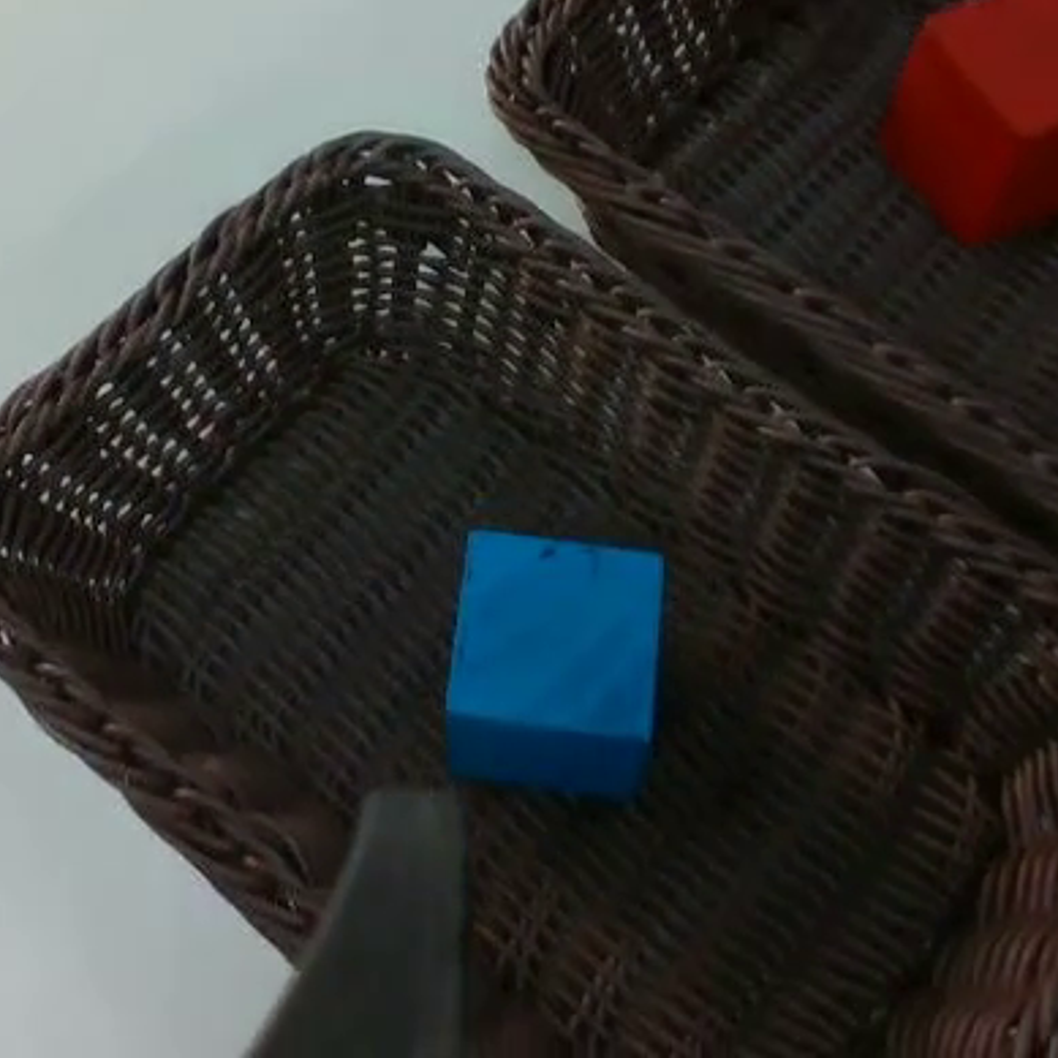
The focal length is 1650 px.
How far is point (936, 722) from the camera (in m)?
0.434
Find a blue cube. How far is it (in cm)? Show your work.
Position in the image: (556, 662)
Edge pixels: (541, 787), (571, 541)
Apparent span = √((571 - 541)² + (787 - 541)²) = 248 px
True span ≈ 6.5 cm
Distance from the camera = focal length · true span / apparent span = 1650 · 6.5 / 248 = 43.2 cm
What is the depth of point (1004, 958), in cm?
38.5
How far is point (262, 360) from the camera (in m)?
0.484
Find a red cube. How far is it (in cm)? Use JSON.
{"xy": [1021, 104], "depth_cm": 46.0}
